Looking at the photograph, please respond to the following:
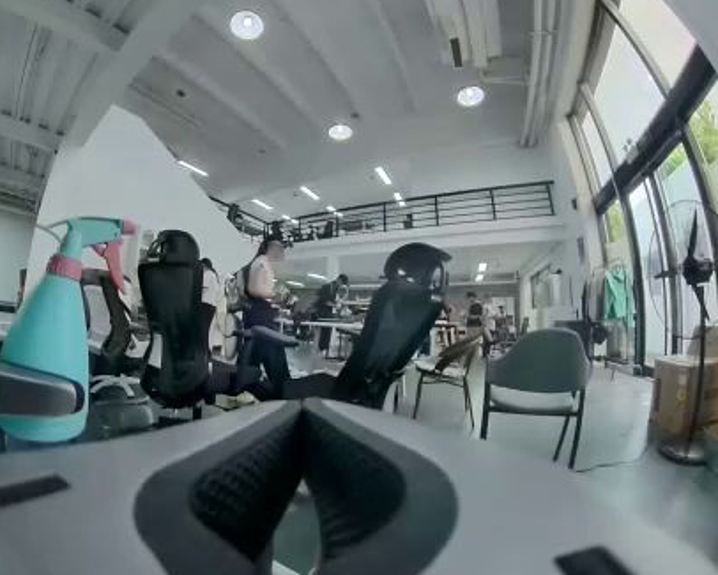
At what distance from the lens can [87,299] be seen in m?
1.557

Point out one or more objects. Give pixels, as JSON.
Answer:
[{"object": "bottle", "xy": [52, 351]}]

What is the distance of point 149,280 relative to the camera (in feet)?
3.441

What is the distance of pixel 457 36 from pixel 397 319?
13.777 feet

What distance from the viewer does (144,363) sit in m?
1.131

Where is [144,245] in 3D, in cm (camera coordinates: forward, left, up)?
(258.3, 260.3, 49.8)

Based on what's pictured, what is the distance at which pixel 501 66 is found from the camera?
3343 millimetres

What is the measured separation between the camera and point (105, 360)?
4.423 ft

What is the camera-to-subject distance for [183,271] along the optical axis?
1.018 m

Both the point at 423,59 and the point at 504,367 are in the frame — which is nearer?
the point at 504,367

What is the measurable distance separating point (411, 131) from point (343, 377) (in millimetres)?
5342

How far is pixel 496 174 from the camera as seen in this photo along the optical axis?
16.503 feet

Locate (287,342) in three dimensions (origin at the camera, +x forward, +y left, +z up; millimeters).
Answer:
(970, 263, -209)

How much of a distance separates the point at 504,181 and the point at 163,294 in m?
5.900

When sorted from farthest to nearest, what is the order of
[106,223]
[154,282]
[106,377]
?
1. [106,377]
2. [154,282]
3. [106,223]

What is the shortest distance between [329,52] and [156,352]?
4.421 meters

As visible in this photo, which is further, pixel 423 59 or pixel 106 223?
pixel 423 59

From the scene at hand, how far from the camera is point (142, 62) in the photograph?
100.5 cm
